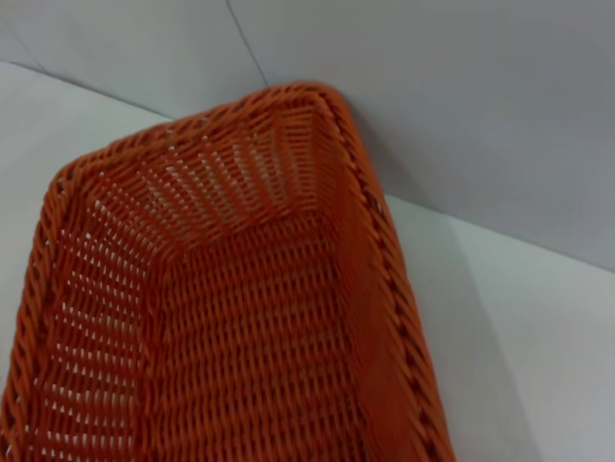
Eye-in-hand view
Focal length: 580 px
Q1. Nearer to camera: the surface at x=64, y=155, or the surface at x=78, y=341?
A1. the surface at x=78, y=341

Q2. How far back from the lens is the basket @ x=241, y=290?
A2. 0.372 m

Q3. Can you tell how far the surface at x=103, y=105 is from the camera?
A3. 0.579 m

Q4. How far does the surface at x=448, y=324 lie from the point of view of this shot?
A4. 0.325 m

